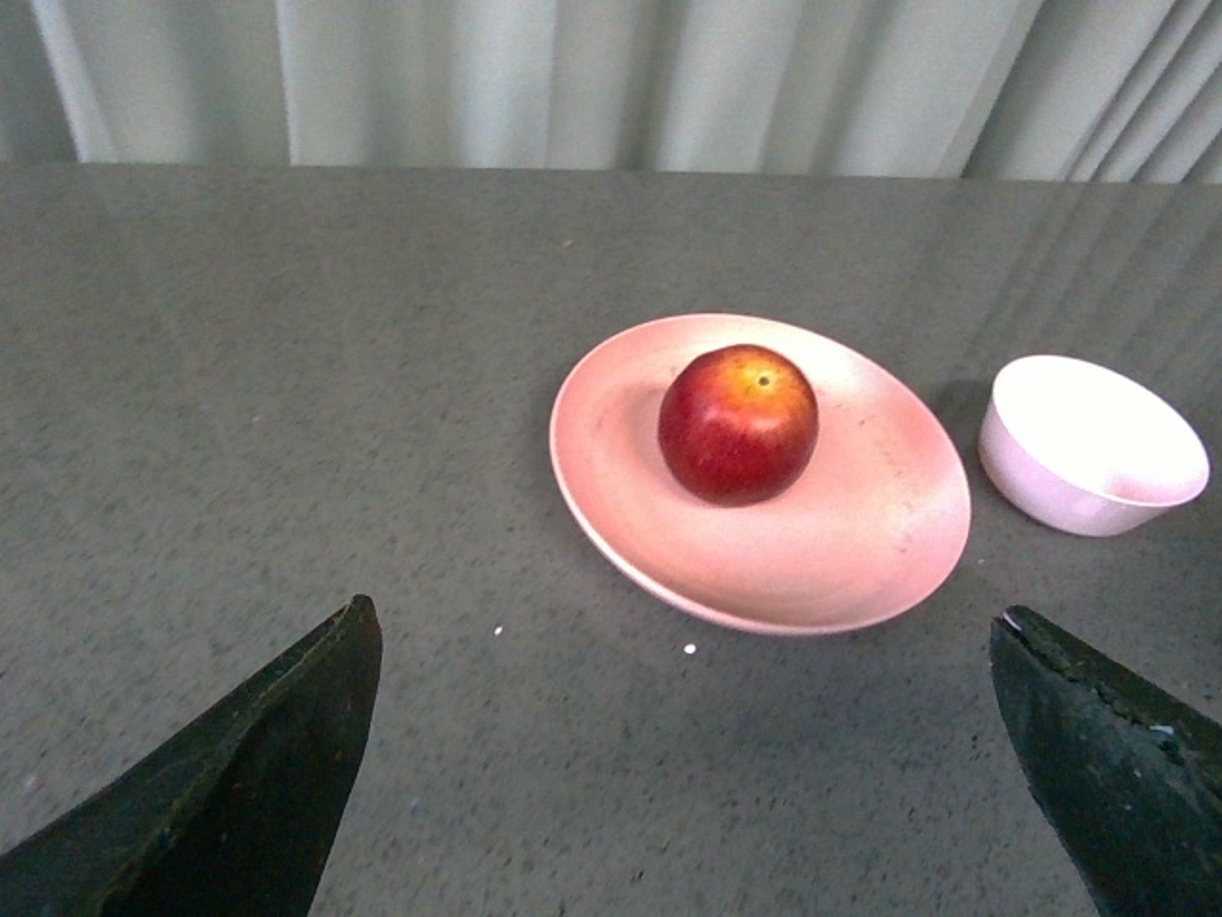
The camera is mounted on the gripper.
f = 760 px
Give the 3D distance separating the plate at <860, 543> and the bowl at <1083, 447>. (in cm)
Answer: 18.4
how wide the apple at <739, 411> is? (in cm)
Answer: 7.9
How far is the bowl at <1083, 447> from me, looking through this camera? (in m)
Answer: 0.460
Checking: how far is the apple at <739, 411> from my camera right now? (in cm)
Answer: 35.5
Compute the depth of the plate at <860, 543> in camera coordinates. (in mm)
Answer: 387
